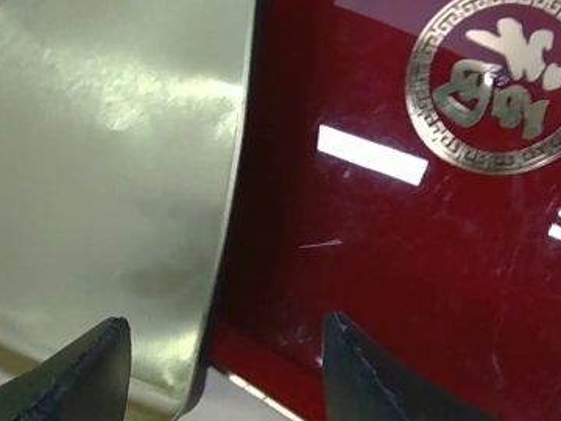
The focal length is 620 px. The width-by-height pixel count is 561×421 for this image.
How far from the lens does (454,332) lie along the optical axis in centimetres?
19.1

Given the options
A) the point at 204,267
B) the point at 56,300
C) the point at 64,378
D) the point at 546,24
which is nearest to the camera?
the point at 64,378

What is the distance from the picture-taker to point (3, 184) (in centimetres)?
24.1

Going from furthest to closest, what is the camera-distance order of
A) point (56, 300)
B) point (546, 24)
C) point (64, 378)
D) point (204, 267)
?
point (56, 300), point (204, 267), point (546, 24), point (64, 378)

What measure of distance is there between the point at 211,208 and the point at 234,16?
0.200 ft

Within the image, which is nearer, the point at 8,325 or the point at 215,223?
the point at 215,223

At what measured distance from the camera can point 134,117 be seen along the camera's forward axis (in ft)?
0.71

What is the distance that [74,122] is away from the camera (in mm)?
228

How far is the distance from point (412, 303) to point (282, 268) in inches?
1.71

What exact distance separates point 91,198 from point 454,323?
0.14 metres

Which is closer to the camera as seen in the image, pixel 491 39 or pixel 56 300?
pixel 491 39

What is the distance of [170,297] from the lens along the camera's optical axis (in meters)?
0.21

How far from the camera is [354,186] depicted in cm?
19.9

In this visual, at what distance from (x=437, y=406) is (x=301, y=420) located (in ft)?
0.36

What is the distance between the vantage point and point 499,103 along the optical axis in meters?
0.19

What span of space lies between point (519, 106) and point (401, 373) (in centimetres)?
11.0

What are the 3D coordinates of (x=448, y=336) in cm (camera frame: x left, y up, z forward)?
(-5.2, -3.9, 19.2)

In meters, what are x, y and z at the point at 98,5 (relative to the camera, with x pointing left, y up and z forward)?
(0.066, 0.074, 0.223)

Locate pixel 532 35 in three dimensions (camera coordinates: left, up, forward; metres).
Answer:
(-0.072, 0.050, 0.182)

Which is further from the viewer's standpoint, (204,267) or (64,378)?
(204,267)

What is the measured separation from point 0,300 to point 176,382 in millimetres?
89

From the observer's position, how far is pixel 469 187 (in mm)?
189

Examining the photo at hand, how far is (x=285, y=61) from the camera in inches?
8.02
